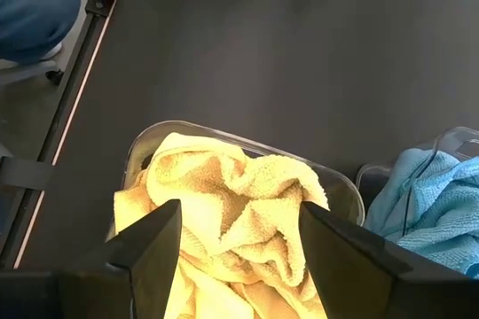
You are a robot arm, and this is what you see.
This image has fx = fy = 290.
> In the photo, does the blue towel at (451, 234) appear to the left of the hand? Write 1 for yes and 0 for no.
0
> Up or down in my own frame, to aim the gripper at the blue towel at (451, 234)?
It's down.
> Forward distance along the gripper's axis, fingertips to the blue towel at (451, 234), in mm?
About 69 mm, forward only.
